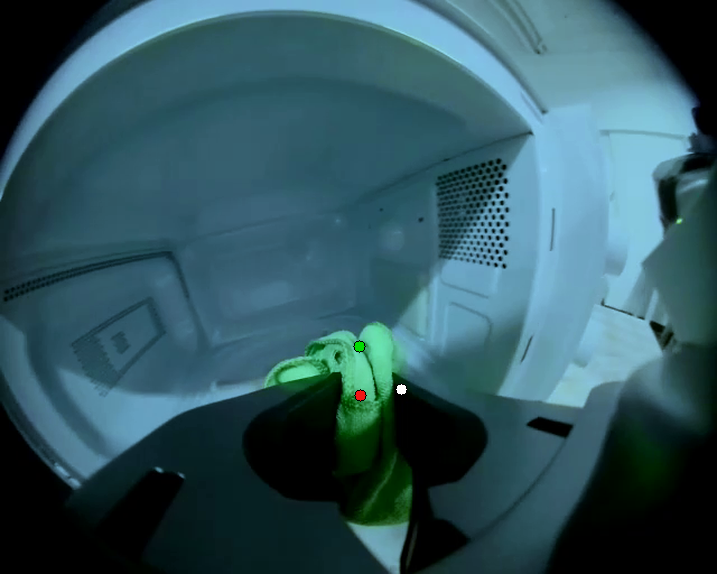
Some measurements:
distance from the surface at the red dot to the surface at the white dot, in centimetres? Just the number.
2.3
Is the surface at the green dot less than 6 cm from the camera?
no
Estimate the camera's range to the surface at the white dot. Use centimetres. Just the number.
8.5
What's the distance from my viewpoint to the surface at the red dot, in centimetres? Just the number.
8.3
